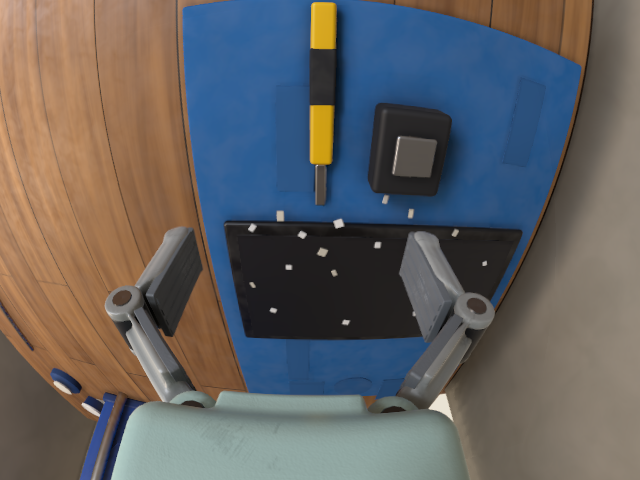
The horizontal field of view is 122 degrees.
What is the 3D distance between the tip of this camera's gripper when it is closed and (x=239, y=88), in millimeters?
274

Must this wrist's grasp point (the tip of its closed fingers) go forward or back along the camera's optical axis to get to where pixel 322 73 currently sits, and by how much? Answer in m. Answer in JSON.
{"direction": "forward", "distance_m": 0.164}

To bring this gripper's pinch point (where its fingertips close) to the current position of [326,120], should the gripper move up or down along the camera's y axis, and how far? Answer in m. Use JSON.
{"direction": "up", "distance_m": 0.145}

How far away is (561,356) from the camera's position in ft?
3.498

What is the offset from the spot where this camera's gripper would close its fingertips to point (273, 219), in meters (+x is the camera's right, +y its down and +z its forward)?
(-0.058, -0.034, 0.288)

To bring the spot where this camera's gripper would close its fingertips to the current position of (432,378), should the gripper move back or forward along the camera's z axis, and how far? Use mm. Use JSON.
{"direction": "back", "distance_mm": 64}

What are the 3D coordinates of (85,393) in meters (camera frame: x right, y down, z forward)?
(-1.014, 0.663, 0.896)

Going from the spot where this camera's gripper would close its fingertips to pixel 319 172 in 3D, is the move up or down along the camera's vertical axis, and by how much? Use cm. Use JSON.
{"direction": "up", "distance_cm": 9.1}

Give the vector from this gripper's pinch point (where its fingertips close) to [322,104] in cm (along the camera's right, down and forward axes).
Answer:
(1.2, -16.0, 18.5)

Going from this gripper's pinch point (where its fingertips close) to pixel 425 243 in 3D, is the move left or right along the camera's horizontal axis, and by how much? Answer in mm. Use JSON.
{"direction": "right", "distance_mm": 53}

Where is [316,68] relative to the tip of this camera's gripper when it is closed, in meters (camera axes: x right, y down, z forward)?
(0.005, -0.195, 0.160)

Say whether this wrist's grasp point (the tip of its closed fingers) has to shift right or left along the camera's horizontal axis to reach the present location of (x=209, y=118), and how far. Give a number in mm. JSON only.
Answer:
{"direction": "left", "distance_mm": 129}

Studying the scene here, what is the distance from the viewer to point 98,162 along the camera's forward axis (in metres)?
0.365

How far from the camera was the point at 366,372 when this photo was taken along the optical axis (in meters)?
0.674

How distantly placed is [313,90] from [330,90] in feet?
0.063

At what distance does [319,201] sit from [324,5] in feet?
0.813

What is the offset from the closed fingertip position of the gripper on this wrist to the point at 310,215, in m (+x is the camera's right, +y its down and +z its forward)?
(-0.005, -0.039, 0.286)

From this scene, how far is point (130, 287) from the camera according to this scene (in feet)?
0.300

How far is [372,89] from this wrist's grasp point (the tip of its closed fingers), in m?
0.271

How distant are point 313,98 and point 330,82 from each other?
27mm
